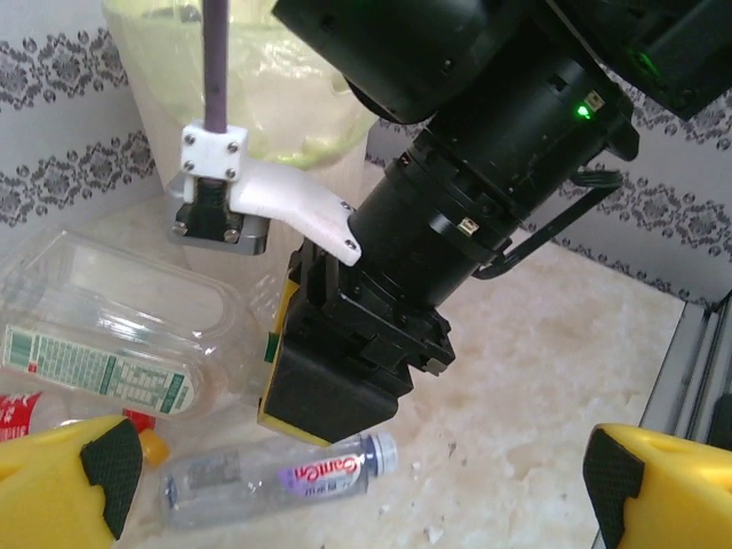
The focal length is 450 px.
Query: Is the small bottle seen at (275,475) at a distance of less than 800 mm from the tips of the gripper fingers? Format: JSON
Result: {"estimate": true}
